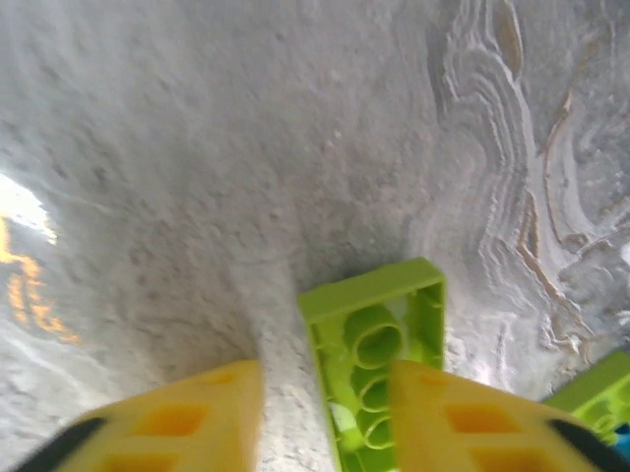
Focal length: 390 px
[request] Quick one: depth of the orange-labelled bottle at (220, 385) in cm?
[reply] no orange-labelled bottle in this image
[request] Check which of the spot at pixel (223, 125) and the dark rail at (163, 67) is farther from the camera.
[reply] no dark rail in this image
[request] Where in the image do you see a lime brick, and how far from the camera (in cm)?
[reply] (374, 334), 9.1 centimeters
